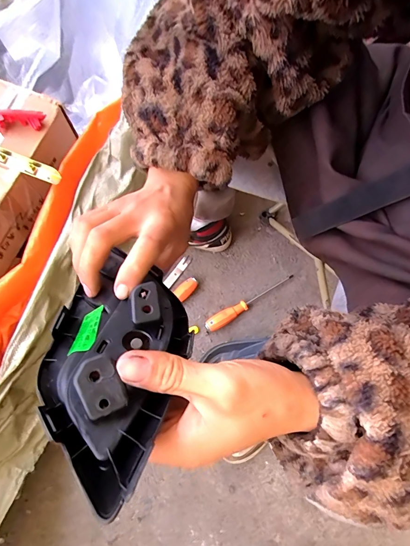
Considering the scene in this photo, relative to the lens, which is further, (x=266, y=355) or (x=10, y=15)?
(x=10, y=15)

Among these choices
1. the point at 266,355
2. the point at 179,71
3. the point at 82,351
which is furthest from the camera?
the point at 179,71

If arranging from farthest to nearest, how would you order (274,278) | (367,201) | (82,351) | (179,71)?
(274,278) → (367,201) → (179,71) → (82,351)

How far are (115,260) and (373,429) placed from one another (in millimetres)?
239

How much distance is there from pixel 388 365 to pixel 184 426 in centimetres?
12.4

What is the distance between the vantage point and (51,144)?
2.231 ft

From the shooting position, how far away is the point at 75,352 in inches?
8.25

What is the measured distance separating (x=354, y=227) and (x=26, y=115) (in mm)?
627

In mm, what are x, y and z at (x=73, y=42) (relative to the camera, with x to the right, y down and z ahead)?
(-364, -634, 911)

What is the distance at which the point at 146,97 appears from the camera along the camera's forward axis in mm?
314

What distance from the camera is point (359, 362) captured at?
7.30 inches

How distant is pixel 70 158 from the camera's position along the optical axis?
0.664 metres

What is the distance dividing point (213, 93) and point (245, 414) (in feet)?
0.912

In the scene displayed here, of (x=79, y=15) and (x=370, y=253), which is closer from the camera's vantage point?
(x=370, y=253)

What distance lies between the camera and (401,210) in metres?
0.359

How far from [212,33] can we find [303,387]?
0.325 meters

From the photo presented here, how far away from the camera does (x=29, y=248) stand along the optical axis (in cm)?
60.9

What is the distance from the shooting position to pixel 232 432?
0.558 ft

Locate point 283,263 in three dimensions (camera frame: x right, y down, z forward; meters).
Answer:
(0.207, -0.020, 0.833)

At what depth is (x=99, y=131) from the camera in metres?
0.710

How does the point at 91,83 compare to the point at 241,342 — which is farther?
the point at 91,83

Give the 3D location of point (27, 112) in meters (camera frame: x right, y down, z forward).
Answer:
(-0.340, -0.303, 0.618)

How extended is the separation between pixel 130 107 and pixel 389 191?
0.951 feet
